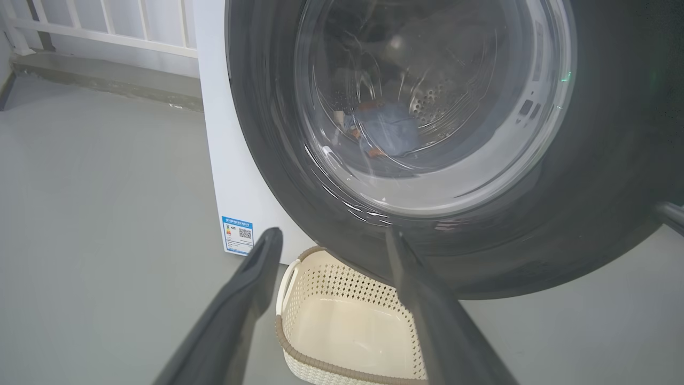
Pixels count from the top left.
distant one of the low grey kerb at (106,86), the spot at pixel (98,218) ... The low grey kerb at (106,86).
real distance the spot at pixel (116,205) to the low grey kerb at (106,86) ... 29.8 inches.
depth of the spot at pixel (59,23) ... 41.9 inches.
